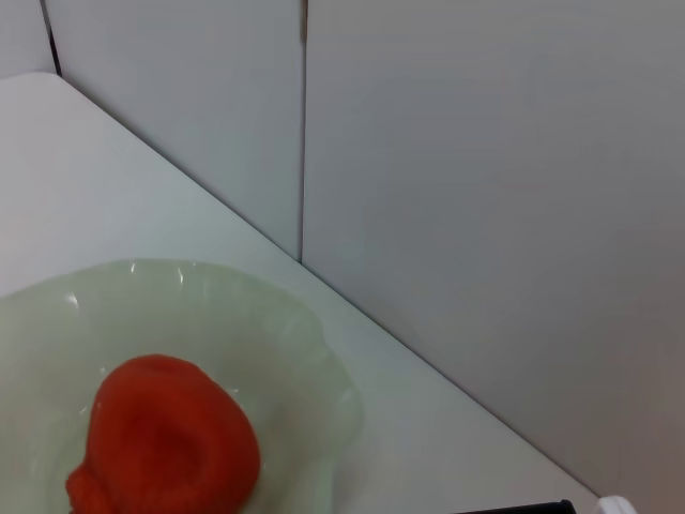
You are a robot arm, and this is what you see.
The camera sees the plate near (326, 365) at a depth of 0.334m.
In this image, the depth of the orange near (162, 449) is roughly 0.295m.
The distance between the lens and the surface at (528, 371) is 0.343m.
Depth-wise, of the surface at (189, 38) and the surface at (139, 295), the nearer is the surface at (139, 295).
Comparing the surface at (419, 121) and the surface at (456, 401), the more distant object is the surface at (456, 401).
